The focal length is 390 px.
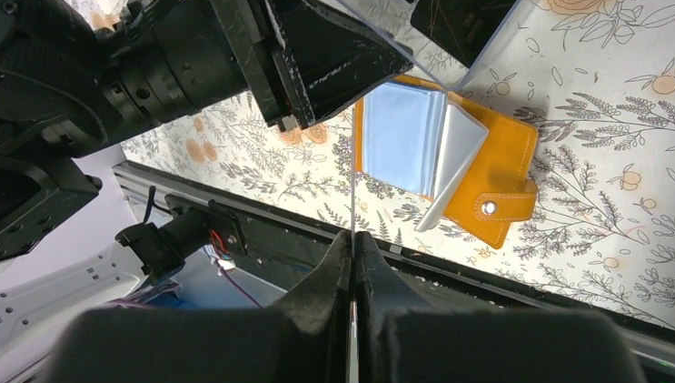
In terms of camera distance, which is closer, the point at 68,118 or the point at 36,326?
the point at 68,118

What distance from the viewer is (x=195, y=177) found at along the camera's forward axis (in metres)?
0.617

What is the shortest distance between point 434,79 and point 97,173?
76.9 centimetres

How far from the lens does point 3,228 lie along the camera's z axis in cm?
20.1

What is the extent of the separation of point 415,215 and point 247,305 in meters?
0.475

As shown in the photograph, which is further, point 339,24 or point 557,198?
point 557,198

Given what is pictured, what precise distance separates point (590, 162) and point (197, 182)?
540mm

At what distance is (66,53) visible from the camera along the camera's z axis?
0.161 m

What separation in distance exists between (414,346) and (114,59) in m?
0.215

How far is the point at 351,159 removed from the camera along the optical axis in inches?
15.24

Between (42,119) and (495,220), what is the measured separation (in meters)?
0.257

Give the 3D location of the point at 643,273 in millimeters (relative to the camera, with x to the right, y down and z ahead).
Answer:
(214, 57, 262)

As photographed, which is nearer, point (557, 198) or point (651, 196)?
point (651, 196)

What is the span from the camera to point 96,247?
84.7 cm

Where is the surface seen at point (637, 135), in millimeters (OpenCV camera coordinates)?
(181, -34, 226)

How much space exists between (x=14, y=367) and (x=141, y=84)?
2.722 feet

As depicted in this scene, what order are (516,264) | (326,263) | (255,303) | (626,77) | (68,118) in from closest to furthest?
(326,263) < (68,118) < (626,77) < (516,264) < (255,303)

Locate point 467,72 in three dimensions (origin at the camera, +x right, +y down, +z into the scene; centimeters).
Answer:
(9.2, -8.4, 27.2)

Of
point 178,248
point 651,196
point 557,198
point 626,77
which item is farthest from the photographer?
point 178,248

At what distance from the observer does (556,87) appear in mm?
242

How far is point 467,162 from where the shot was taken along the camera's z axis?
10.68 inches

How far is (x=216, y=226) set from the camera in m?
0.638

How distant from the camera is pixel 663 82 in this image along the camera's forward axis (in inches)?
8.12
